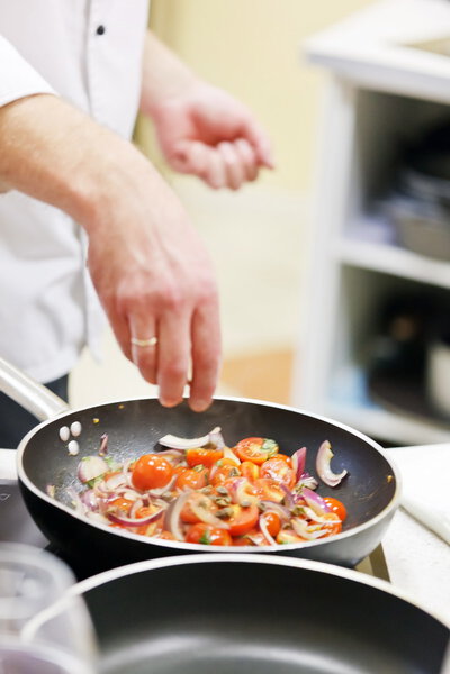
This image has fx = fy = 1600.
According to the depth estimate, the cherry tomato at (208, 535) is 1.1 m from the camera.
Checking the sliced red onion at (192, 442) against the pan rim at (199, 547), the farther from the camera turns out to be the sliced red onion.
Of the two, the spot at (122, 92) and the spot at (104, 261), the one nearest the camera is the spot at (104, 261).
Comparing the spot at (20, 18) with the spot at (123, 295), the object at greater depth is the spot at (20, 18).
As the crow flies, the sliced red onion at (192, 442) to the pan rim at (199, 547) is 0.2 m.
